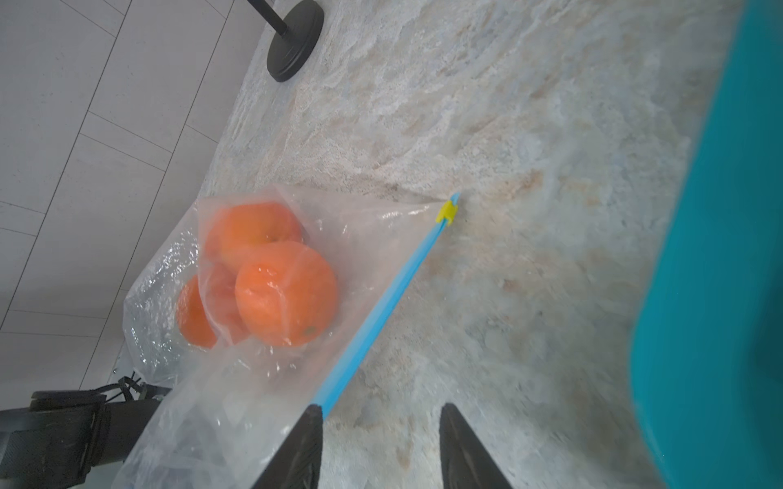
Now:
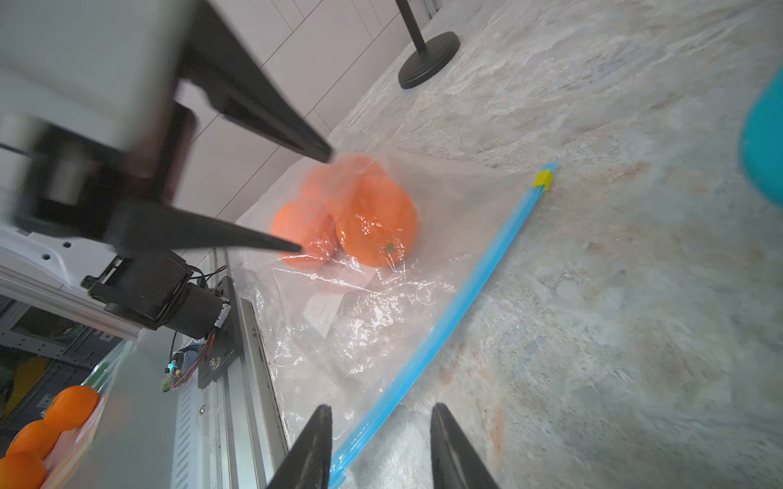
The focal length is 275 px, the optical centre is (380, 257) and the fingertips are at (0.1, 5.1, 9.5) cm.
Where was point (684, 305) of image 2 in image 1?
[601, 348]
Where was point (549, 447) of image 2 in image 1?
out of view
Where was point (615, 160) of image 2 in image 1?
[509, 169]
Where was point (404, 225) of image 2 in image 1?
[321, 295]
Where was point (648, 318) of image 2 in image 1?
[572, 366]
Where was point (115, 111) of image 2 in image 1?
out of view
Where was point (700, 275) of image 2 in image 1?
[610, 310]
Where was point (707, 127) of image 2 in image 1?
[587, 120]
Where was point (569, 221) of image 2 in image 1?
[480, 253]
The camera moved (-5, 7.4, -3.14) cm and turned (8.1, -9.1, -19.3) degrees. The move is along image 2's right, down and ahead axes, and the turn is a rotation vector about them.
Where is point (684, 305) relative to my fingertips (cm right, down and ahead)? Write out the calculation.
Same point in image 1: (601, 348)
Lens distortion: small
Without the rotation = (601, 348) rotated by (-8.1, 9.1, 19.3) degrees = (645, 508)
Disparity in y = 508 - 305 = 203 px
Pixels from centre = 508 - 257 = 251 px
Depth = (focal length * move down - pixels from centre * move ahead) / disparity = (275 * 7.4 - 251 * (-3.14)) / 203 = (2035 - (-788.14)) / 203 = 2823.14 / 203 = 13.9 cm
Right of the camera ≈ 15.4 cm
Down from the camera ≈ 2.2 cm
Offset = (right, down, depth) - fingertips = (15.4, 2.2, 13.9) - (0.1, 5.1, 9.5) = (15.3, -2.9, 4.4) cm
Between the fingers? no
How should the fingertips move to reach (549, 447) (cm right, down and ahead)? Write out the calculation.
Same point in image 1: out of view, so can't triangulate
Estimated depth ≈ 14.2 cm
Right of the camera ≈ 8.8 cm
Down from the camera ≈ 9.2 cm
Offset = (right, down, depth) - fingertips = (8.8, 9.2, 14.2) - (0.1, 5.1, 9.5) = (8.7, 4.1, 4.7) cm
Between the fingers? no
